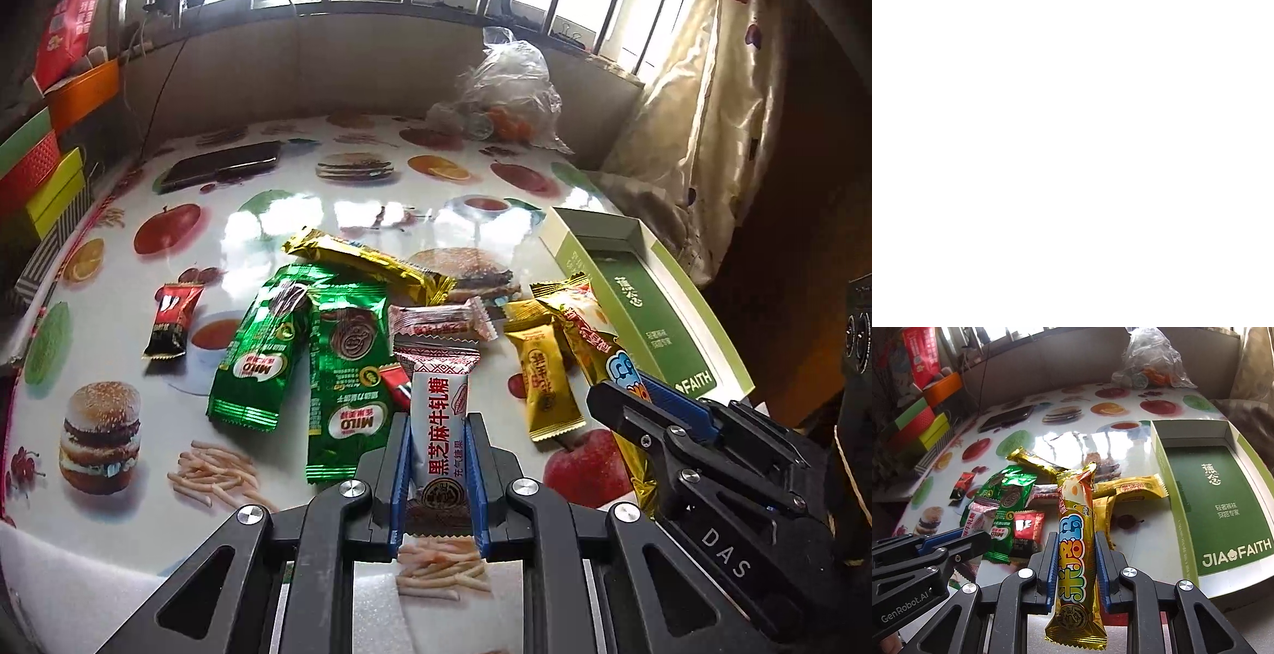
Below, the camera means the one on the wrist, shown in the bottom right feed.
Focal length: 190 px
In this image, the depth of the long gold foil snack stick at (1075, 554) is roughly 10 cm.
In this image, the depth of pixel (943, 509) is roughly 28 cm.
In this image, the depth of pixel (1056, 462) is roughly 29 cm.
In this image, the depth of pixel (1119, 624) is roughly 13 cm.
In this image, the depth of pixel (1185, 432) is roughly 24 cm.
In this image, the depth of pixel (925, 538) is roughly 11 cm.
